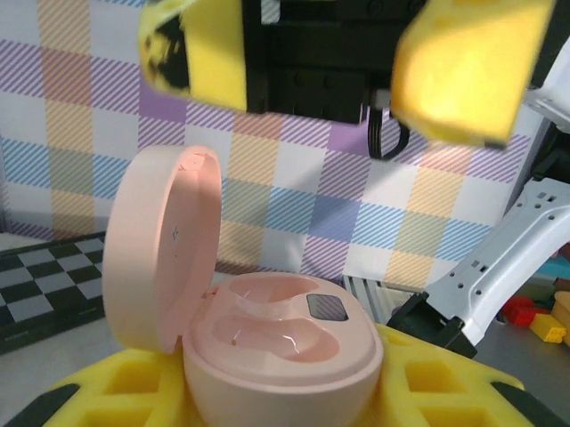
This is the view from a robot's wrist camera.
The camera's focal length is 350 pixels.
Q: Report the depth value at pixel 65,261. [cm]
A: I'd say 53.5 cm.
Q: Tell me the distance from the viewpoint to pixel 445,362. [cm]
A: Approximately 6.6 cm.
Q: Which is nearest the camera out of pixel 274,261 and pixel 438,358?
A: Pixel 438,358, by the look of it.
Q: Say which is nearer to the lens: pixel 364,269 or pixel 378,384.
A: Pixel 378,384 is closer to the camera.
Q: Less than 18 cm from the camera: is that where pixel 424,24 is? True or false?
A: True.
